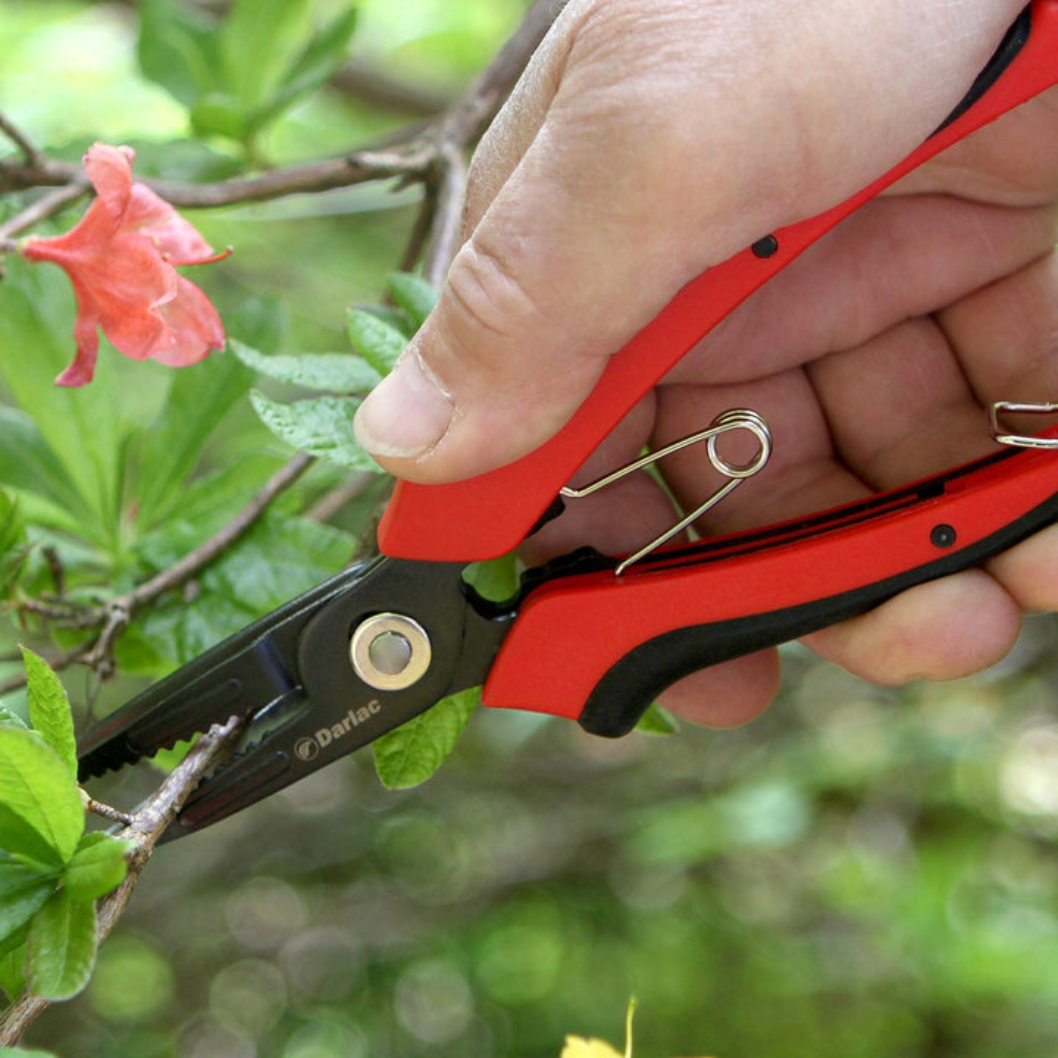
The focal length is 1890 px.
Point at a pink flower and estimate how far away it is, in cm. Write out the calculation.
Position in the image: (132, 272)
Opposite edges: (91, 149), (159, 360)
Size in pixels = √((159 − 91)² + (360 − 149)²) = 222 px
Physical size ≈ 3.4 cm
Depth = focal length × physical size / size in pixels = 1890 × 3.4 / 222 = 28.9 cm
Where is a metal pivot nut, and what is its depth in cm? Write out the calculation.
Position in the image: (390, 651)
Opposite edges: (350, 644), (429, 659)
Size in pixels = √((429 − 350)² + (659 − 644)²) = 80 px
Physical size ≈ 1.2 cm
Depth = focal length × physical size / size in pixels = 1890 × 1.2 / 80 = 28.4 cm
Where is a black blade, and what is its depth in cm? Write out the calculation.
Position in the image: (304, 685)
Opposite edges: (84, 773), (510, 609)
Size in pixels = √((510 − 84)² + (773 − 609)²) = 456 px
Physical size ≈ 7.0 cm
Depth = focal length × physical size / size in pixels = 1890 × 7.0 / 456 = 29.0 cm
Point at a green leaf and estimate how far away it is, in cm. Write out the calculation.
Position in the image: (246, 585)
Opposite edges: (143, 647), (337, 529)
Size in pixels = √((337 − 143)² + (647 − 529)²) = 227 px
Physical size ≈ 3.8 cm
Depth = focal length × physical size / size in pixels = 1890 × 3.8 / 227 = 31.6 cm
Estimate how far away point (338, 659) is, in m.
0.290
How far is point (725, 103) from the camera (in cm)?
25.3
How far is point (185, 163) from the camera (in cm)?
36.5
